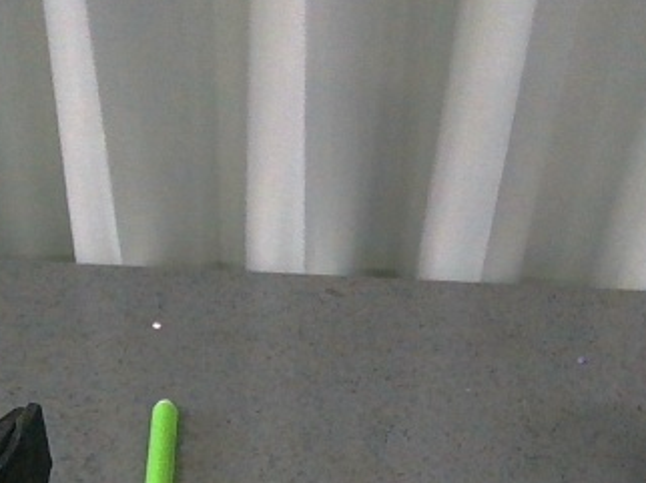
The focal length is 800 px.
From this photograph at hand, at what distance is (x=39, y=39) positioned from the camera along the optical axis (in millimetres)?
593

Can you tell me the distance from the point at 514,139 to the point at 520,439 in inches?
8.79

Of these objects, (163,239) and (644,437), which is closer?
(644,437)

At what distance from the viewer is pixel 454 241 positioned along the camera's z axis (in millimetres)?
660

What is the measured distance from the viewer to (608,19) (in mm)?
605

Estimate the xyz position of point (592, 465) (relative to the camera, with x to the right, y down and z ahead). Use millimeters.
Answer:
(166, 139, 495)

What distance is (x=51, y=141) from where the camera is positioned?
64.6 centimetres

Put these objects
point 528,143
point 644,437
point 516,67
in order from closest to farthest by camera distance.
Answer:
1. point 644,437
2. point 516,67
3. point 528,143

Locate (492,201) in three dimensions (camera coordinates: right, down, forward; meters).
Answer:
(0.131, -0.031, 0.632)

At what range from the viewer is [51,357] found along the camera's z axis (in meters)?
0.555

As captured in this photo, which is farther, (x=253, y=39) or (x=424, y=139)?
(x=424, y=139)

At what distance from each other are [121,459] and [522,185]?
14.39 inches

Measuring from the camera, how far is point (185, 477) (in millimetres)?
463

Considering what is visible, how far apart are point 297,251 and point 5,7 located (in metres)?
0.295

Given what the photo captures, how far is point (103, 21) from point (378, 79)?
8.04 inches

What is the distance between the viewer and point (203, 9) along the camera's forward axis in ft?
1.967

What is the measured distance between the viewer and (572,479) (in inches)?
19.04

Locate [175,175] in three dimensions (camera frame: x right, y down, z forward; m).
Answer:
(-0.122, -0.054, 0.659)

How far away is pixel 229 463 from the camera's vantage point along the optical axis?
0.476 metres

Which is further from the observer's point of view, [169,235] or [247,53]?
[169,235]

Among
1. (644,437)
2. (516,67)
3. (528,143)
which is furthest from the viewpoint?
(528,143)

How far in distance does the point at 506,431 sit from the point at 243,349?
0.626ft

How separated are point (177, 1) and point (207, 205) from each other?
181 mm
